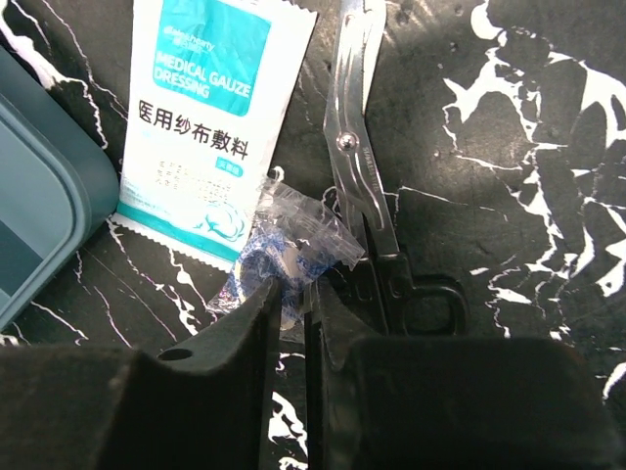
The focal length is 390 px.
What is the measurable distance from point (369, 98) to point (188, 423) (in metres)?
0.109

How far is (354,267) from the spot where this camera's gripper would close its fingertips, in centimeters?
2.5

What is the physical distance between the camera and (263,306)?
0.106 meters

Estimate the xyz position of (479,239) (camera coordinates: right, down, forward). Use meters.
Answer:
(0.060, 0.000, 0.138)

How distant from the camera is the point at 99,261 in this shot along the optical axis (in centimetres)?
18.0

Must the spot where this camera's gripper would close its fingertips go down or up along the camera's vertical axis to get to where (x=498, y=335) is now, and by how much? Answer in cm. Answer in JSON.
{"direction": "down", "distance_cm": 2.2}

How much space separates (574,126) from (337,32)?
0.079m

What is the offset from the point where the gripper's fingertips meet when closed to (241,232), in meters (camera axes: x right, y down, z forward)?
(-0.021, -0.019, 0.006)

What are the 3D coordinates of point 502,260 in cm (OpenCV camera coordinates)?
(6.9, 0.8, 14.0)

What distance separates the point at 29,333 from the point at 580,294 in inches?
10.60

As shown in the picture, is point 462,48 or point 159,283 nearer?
point 462,48

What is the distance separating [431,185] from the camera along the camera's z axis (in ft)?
0.439

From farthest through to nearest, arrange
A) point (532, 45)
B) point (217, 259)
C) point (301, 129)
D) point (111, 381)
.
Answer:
point (217, 259), point (301, 129), point (532, 45), point (111, 381)

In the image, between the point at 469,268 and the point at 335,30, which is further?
the point at 469,268

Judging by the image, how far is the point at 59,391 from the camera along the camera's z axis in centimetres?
3.1

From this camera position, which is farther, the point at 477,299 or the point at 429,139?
the point at 477,299

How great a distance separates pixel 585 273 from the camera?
0.135 metres

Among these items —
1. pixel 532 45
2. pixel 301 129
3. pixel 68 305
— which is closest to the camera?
pixel 532 45

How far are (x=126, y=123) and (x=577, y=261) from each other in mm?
174

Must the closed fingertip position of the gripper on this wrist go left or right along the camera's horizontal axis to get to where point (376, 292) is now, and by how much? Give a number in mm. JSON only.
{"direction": "right", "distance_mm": 33}

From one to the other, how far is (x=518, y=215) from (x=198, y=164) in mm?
118

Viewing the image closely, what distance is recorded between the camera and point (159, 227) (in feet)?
0.540

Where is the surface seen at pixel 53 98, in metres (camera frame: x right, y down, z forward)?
(-0.102, -0.055, 0.149)

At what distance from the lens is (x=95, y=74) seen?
0.142 m

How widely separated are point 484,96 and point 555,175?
35mm

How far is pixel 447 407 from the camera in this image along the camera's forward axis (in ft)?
0.100

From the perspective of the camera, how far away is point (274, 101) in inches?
5.18
